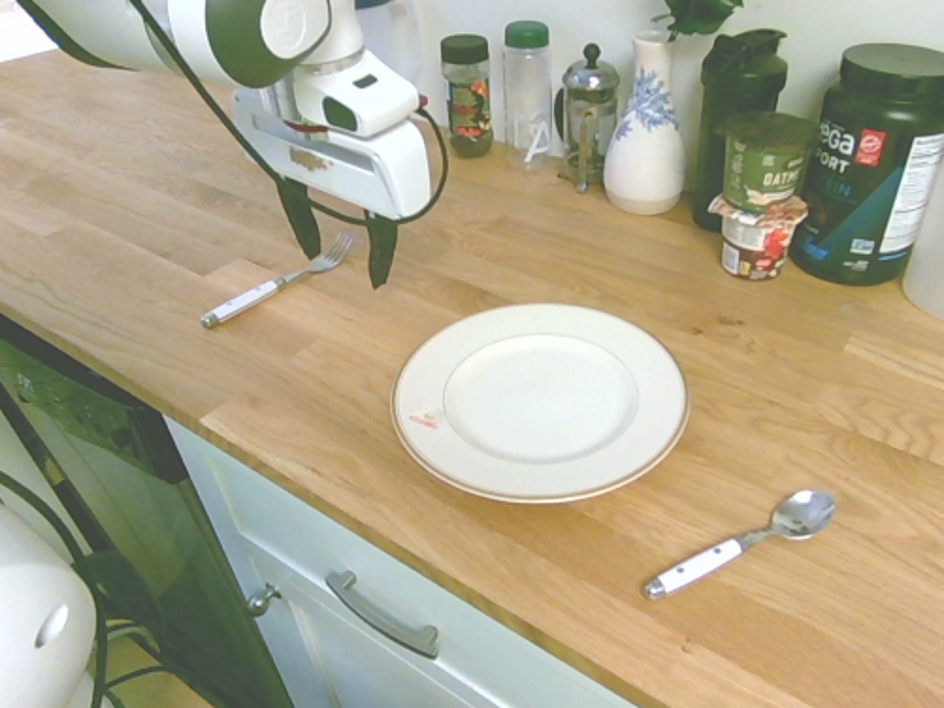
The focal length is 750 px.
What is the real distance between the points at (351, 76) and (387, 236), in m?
0.15
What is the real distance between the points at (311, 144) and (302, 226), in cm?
10.9
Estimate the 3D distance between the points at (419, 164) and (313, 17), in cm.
14.4
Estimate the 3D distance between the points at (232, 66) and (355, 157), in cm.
15.3
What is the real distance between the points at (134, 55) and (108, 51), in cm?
2.1
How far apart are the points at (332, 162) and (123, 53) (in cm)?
17.7
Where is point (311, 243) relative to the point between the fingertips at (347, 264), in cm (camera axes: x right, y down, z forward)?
-3.6, -2.1, 0.3
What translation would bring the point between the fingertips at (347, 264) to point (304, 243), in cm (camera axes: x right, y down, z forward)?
-4.3, -2.1, 0.0
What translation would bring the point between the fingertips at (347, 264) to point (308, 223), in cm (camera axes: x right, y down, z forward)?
-3.5, -3.9, -1.3
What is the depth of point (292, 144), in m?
0.65
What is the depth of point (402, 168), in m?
0.60
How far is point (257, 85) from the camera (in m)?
0.49
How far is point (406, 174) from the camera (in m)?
0.60
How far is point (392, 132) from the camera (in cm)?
59.2
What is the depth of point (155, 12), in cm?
45.8
